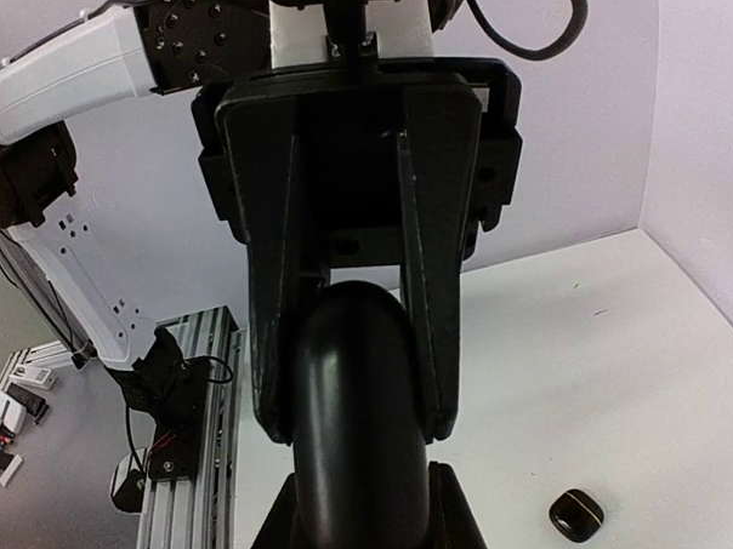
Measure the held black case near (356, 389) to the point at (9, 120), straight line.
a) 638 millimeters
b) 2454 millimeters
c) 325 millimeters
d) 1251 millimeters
c
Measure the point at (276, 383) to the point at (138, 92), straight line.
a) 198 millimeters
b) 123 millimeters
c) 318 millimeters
a
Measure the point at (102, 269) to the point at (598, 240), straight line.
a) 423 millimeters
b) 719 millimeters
b
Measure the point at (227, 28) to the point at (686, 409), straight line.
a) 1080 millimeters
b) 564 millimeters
b
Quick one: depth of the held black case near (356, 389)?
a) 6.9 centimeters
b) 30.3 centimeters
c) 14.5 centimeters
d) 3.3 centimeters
a
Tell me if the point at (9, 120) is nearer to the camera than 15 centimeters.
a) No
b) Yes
a
